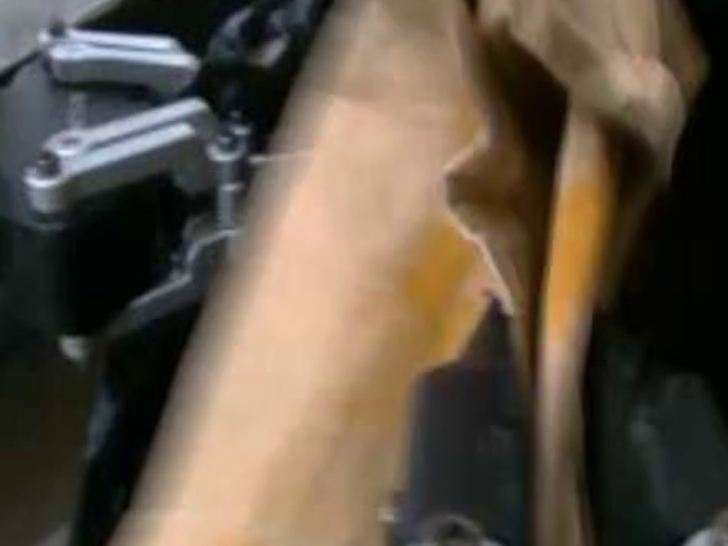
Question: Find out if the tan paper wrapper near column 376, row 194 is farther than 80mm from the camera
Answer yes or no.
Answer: yes

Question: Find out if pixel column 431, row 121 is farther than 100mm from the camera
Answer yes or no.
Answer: yes

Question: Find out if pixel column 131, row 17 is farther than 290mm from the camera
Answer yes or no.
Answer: yes

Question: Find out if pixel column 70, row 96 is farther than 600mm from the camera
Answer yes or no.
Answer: no

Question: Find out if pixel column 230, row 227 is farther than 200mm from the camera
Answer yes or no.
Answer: yes

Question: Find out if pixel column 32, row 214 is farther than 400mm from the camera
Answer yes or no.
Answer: no

